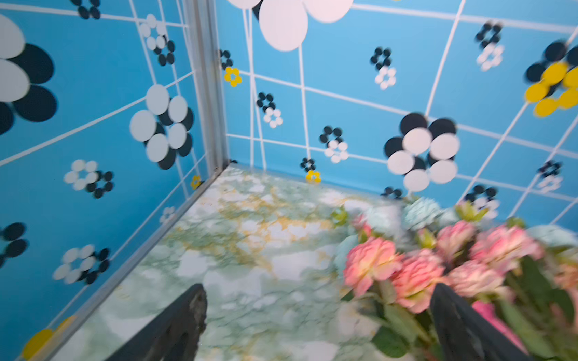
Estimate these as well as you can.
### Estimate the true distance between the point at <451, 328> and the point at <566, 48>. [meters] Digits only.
0.523

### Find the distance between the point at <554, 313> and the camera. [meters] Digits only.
0.236

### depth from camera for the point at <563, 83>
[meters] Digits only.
0.336

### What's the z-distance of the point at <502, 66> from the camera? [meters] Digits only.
0.350

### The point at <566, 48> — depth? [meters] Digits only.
0.312

